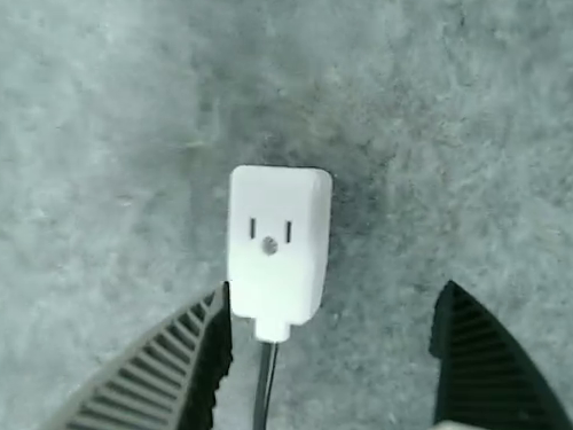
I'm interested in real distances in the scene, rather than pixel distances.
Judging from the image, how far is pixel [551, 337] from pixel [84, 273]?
16 centimeters
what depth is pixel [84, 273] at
19 centimeters
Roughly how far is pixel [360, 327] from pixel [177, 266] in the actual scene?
7 centimeters
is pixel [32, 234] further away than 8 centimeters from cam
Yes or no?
Yes
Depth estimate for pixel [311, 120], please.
16 centimeters
